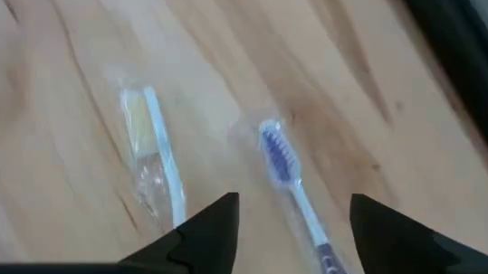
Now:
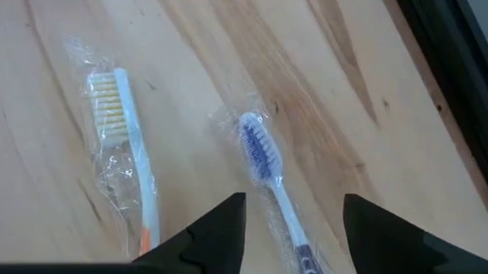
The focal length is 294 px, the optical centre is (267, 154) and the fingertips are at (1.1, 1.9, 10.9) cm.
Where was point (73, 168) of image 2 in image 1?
[110, 177]
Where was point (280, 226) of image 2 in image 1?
[301, 226]
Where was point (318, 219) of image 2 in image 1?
[337, 218]
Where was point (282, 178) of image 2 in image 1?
[301, 181]
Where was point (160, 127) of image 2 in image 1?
[186, 137]
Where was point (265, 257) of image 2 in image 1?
[288, 255]
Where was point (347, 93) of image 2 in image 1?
[360, 98]
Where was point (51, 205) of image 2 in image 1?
[92, 212]
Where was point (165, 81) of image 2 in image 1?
[188, 96]
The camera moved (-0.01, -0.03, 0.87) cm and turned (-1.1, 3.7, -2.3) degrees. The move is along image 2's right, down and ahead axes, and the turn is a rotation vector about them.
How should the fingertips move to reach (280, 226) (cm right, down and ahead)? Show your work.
Same point in image 1: (301, 226)
Lens distortion: small
Corrected for the turn = (301, 226) rotated by (1.1, -3.7, 2.3) degrees = (279, 221)
Parallax in y = 221 - 226 = -5 px, too small to triangulate
Estimated depth ≈ 13.7 cm
Right of the camera = (x - centre x) × depth / focal length = (280 - 267) × 13.7 / 294 = 0.6 cm
Down from the camera = (y - centre y) × depth / focal length = (226 - 154) × 13.7 / 294 = 3.4 cm
From the fingertips = (right, down, depth) - fingertips = (0.6, 3.4, 13.7) - (1.1, 1.9, 10.9) = (-0.5, 1.5, 2.8) cm
Between the fingers? no
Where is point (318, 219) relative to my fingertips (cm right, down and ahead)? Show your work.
Same point in image 1: (337, 218)
Lens distortion: small
Corrected for the turn = (337, 218) rotated by (1.1, -3.7, 2.3) degrees = (315, 214)
Parallax in y = 214 - 219 = -5 px, too small to triangulate
Estimated depth ≈ 14.1 cm
Right of the camera = (x - centre x) × depth / focal length = (318 - 267) × 14.1 / 294 = 2.4 cm
Down from the camera = (y - centre y) × depth / focal length = (219 - 154) × 14.1 / 294 = 3.1 cm
From the fingertips = (right, down, depth) - fingertips = (2.4, 3.1, 14.1) - (1.1, 1.9, 10.9) = (1.3, 1.2, 3.2) cm
Between the fingers? no
